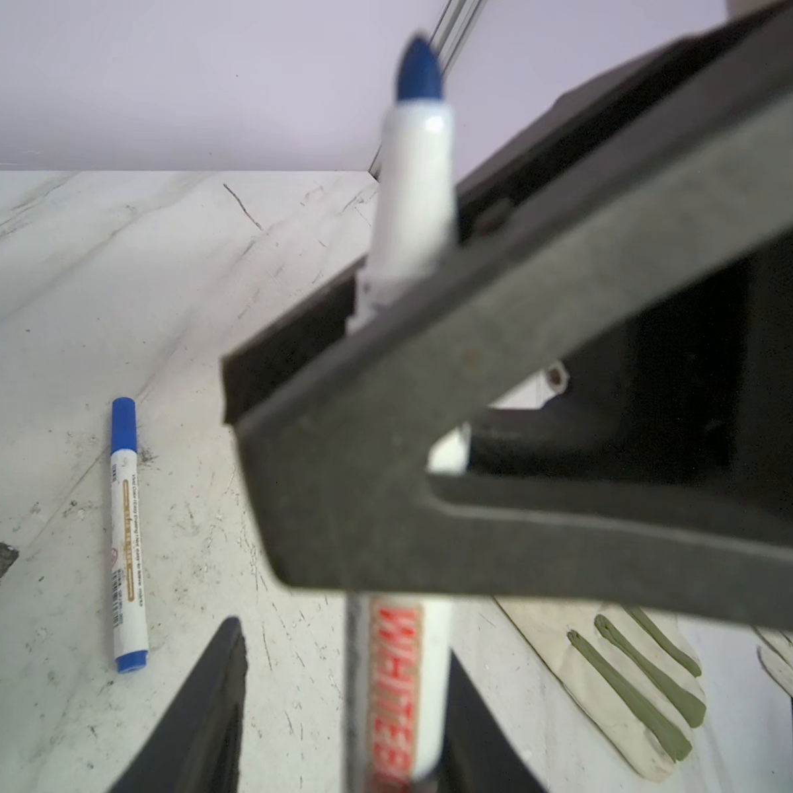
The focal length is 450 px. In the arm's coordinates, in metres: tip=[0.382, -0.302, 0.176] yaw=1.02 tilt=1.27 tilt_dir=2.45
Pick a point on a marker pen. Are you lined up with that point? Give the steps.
Marker pen: pixel (127, 540)
Where the gripper would land if lowered vertically: (187, 760)
Error right in the image ~ -0.049 m
Error up in the image ~ 0.078 m
Image right, in the arm's axes = (cos(yaw), sin(yaw)) = (cos(1.02), sin(1.02)) = (0.523, 0.852)
Image up, in the arm's axes = (-sin(yaw), cos(yaw)) = (-0.852, 0.523)
Move = error right * image right + error up * image up = -0.049 * (0.523, 0.852) + 0.078 * (-0.852, 0.523) = (-0.092, -0.001) m
New position = tip + move = (0.382, -0.302) + (-0.092, -0.001) = (0.290, -0.303) m
Distance to move = sqrt((-0.092)**2 + (-0.001)**2) = 0.092 m
Lined up (within 0.02 m)? 0.092 >= 0.02, so no
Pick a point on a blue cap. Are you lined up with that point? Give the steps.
Blue cap: pixel (122, 408)
Where the gripper would land if lowered vertically: (187, 760)
Error right in the image ~ -0.074 m
Error up in the image ~ 0.151 m
Image right, in the arm's axes = (cos(yaw), sin(yaw)) = (cos(1.02), sin(1.02)) = (0.523, 0.852)
Image up, in the arm's axes = (-sin(yaw), cos(yaw)) = (-0.852, 0.523)
Move = error right * image right + error up * image up = -0.074 * (0.523, 0.852) + 0.151 * (-0.852, 0.523) = (-0.167, 0.016) m
New position = tip + move = (0.382, -0.302) + (-0.167, 0.016) = (0.215, -0.286) m
Distance to move = sqrt((-0.167)**2 + 0.016**2) = 0.168 m
Lined up (within 0.02 m)? 0.168 >= 0.02, so no
